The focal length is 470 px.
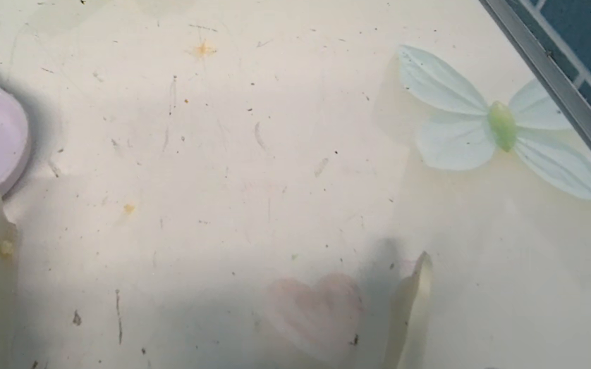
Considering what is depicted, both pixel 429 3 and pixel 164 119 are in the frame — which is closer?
pixel 164 119

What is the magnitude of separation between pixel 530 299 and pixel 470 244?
0.027 meters

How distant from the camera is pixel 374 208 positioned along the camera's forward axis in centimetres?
21.7

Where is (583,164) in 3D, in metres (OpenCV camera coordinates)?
(0.135, -0.011, 0.250)

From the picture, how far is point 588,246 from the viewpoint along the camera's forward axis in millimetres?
225

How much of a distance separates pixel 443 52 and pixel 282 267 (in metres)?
0.161

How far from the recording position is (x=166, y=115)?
8.92 inches

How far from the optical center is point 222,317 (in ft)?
0.588

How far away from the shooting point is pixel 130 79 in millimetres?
236

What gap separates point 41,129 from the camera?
210 millimetres

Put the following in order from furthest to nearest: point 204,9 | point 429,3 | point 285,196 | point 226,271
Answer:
point 429,3
point 204,9
point 285,196
point 226,271

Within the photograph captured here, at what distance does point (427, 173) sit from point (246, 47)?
114 millimetres

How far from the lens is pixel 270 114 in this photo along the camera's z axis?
0.781 feet

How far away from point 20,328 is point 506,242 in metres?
0.194

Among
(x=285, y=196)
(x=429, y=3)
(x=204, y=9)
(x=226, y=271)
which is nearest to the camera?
(x=226, y=271)

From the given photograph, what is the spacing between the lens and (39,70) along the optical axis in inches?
9.06

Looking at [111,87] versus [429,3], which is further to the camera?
[429,3]

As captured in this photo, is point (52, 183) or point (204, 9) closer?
point (52, 183)

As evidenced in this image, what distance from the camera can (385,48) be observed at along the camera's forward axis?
0.907 ft

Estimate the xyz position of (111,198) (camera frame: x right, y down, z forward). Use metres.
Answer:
(-0.079, 0.005, 0.197)

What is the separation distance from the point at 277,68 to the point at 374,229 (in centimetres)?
9.8

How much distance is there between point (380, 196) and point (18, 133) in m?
0.166

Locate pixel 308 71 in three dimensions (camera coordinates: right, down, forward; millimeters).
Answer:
(6, -58, 259)
